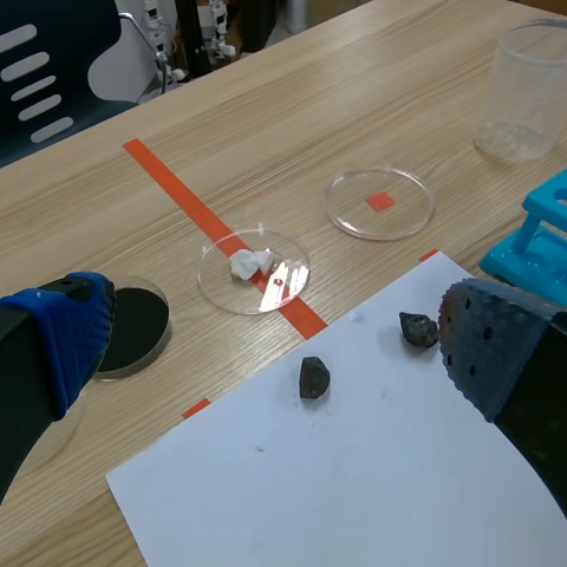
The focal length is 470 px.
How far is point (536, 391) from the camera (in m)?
0.09
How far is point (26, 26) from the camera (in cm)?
94.4
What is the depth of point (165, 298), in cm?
37.4
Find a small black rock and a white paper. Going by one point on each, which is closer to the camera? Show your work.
Small black rock: at (418, 330), depth ≈ 30.8 cm
White paper: at (384, 471), depth ≈ 27.2 cm
Compare the depths: 27.2 < 30.8
Answer: white paper
